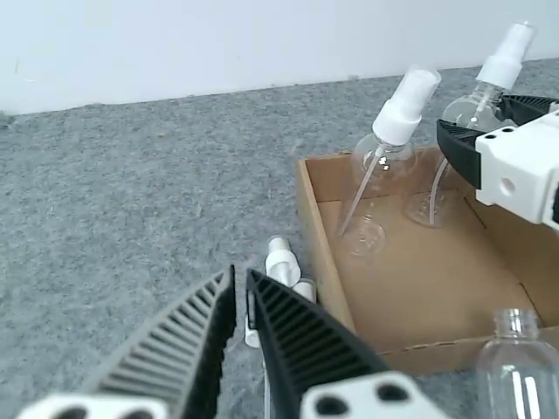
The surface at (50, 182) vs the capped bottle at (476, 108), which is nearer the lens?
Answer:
capped bottle at (476, 108)
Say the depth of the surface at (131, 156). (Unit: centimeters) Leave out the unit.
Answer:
45.1
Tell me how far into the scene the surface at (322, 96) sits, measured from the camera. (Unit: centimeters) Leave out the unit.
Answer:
53.2
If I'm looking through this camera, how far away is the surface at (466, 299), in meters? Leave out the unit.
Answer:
0.323
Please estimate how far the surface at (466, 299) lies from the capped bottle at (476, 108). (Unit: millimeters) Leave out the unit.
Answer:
151
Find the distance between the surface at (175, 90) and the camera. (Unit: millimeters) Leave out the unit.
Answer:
550
